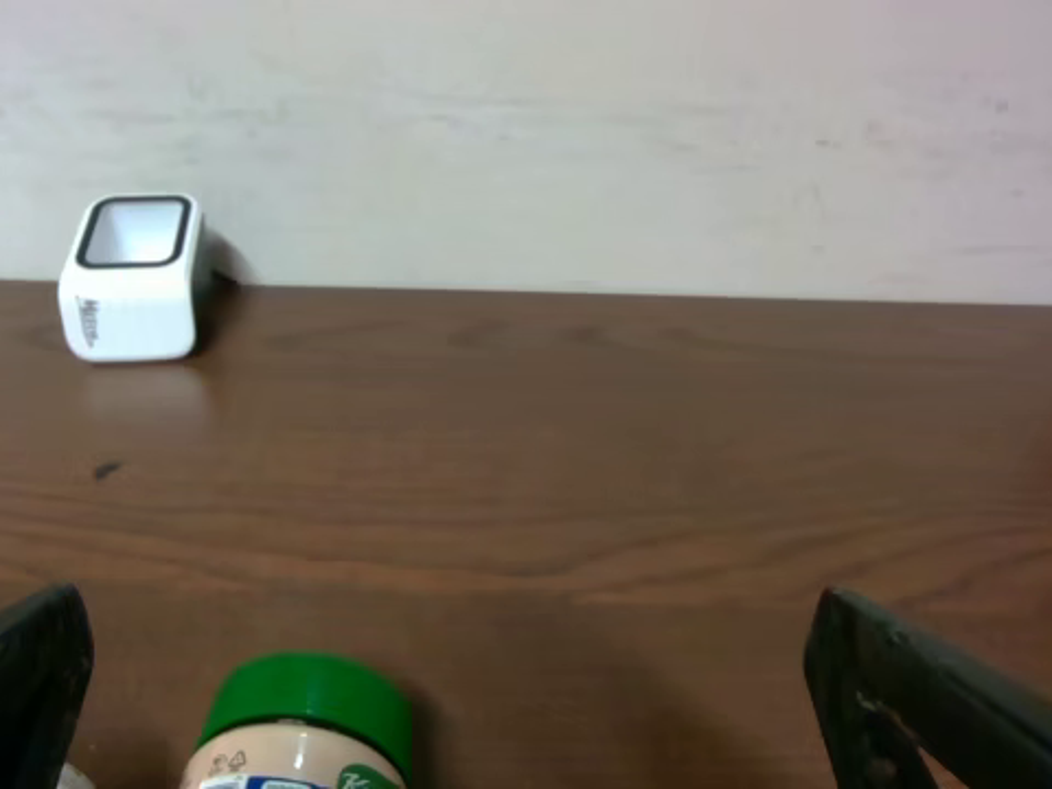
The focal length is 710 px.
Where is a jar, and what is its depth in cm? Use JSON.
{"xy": [307, 730], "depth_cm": 19.3}
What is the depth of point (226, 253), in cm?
61.1
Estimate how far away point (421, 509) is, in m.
0.372
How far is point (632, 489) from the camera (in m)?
0.388
